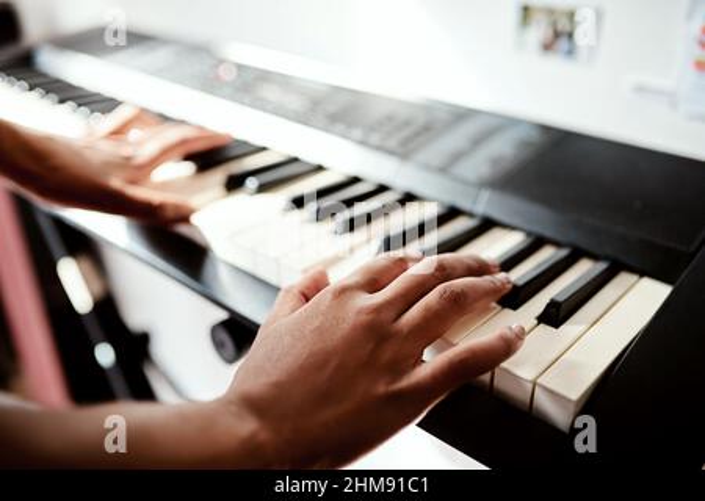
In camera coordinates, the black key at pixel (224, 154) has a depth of 90.8 centimeters.
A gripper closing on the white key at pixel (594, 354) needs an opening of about 2.5 centimeters.
